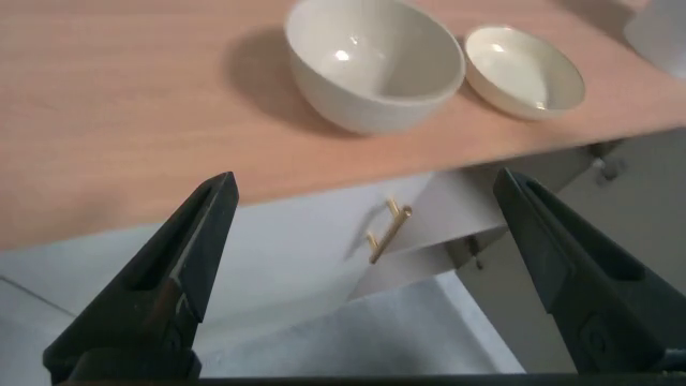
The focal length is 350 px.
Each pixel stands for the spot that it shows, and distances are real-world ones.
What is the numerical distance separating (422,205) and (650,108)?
384 millimetres

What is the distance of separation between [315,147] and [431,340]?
2.915ft

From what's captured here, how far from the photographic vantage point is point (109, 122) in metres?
0.224

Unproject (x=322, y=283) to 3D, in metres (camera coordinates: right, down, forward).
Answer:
(-0.029, 0.140, 0.566)

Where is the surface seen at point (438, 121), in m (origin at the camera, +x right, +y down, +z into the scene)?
(0.084, -0.064, 0.297)

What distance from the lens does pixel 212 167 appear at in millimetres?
220

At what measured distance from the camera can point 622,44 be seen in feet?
1.635

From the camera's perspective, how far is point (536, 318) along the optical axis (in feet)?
2.516

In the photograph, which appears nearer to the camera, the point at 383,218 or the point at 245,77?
the point at 245,77

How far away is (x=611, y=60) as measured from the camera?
455 millimetres

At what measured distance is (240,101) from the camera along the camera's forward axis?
26.1 cm

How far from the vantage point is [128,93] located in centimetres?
24.1

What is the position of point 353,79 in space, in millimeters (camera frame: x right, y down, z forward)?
(12, -102, 304)

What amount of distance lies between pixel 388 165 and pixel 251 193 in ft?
0.331

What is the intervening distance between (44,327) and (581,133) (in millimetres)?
551

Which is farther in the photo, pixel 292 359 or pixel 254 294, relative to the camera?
pixel 292 359

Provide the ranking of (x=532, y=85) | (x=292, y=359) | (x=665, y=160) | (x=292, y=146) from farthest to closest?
(x=292, y=359) > (x=665, y=160) > (x=532, y=85) > (x=292, y=146)

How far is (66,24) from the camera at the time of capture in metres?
0.272

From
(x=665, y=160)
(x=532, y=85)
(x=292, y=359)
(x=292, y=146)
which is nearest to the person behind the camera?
(x=292, y=146)

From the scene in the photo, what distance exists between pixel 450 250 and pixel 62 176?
0.911 m

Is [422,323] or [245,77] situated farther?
[422,323]

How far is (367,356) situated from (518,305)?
39.9cm

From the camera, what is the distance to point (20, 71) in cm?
23.4
